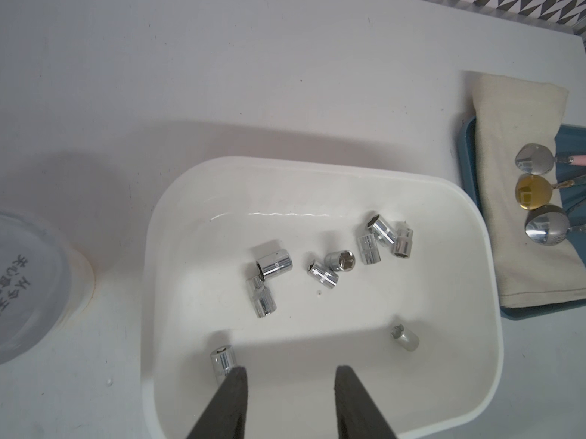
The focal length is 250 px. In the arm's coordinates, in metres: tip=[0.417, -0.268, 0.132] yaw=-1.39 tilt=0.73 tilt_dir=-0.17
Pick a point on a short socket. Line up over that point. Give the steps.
Short socket: pixel (378, 226)
Spot straight below the gripper: (232, 323)
Error right in the image ≈ 0.132 m
Error up in the image ≈ 0.078 m
Image right, in the arm's axes = (cos(yaw), sin(yaw)) = (cos(-1.39), sin(-1.39)) = (0.180, -0.984)
Image up, in the arm's axes = (-sin(yaw), cos(yaw)) = (0.984, 0.180)
Move = error right * image right + error up * image up = 0.132 * (0.180, -0.984) + 0.078 * (0.984, 0.180) = (0.101, -0.116) m
New position = tip + move = (0.417, -0.268) + (0.101, -0.116) = (0.518, -0.384) m
Distance to move = sqrt(0.101^2 + (-0.116)^2) = 0.154 m
Lined up before moving (within 0.02 m)? 0.154 >= 0.02, so no
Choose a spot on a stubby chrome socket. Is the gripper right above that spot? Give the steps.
Stubby chrome socket: pixel (276, 264)
Spot straight below the gripper: (232, 323)
Error right in the image ≈ 0.032 m
Error up in the image ≈ 0.044 m
Image right, in the arm's axes = (cos(yaw), sin(yaw)) = (cos(-1.39), sin(-1.39)) = (0.180, -0.984)
Image up, in the arm's axes = (-sin(yaw), cos(yaw)) = (0.984, 0.180)
Move = error right * image right + error up * image up = 0.032 * (0.180, -0.984) + 0.044 * (0.984, 0.180) = (0.049, -0.024) m
New position = tip + move = (0.417, -0.268) + (0.049, -0.024) = (0.466, -0.292) m
Distance to move = sqrt(0.049^2 + (-0.024)^2) = 0.055 m
Lined up (within 0.02 m)? 0.055 >= 0.02, so no
